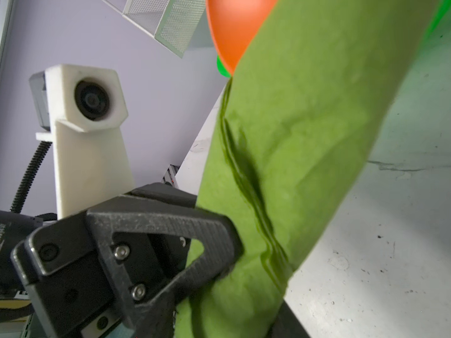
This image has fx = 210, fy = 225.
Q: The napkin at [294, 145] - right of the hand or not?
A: yes
